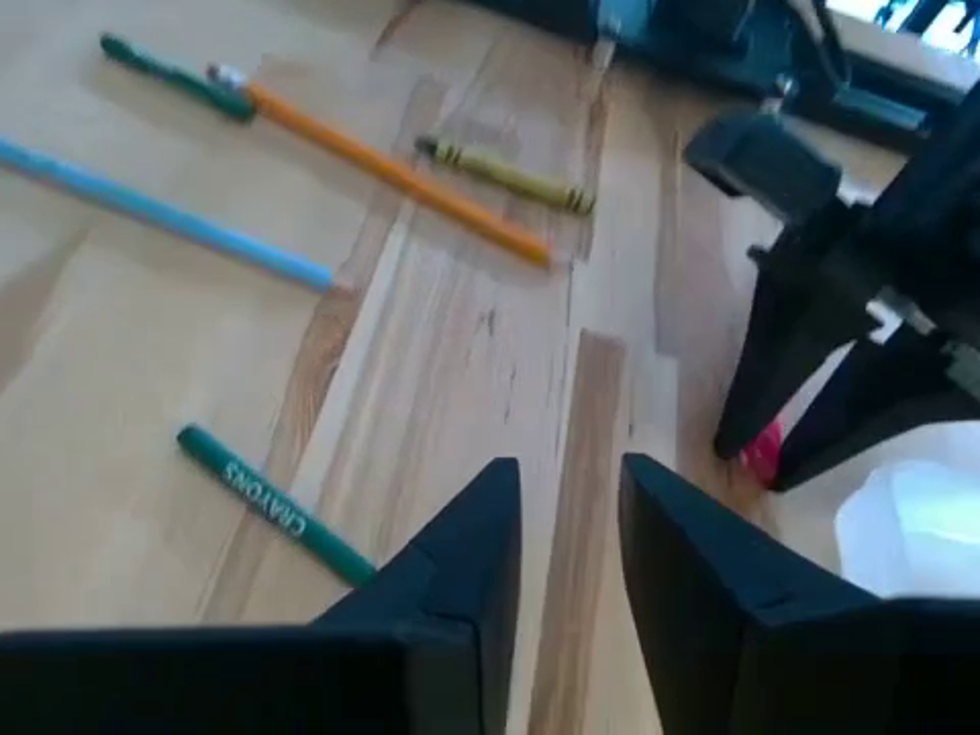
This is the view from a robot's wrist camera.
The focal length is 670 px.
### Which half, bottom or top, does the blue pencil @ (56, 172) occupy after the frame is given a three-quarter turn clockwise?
Bottom.

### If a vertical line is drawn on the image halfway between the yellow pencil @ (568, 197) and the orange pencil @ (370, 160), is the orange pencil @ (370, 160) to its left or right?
Left.

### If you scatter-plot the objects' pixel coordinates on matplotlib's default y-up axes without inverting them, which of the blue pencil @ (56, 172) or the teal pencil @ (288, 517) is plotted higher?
The teal pencil.

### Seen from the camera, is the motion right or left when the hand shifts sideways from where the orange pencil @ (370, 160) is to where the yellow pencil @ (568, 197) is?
Right.

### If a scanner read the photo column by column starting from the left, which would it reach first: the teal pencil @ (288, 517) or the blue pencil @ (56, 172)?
The blue pencil.

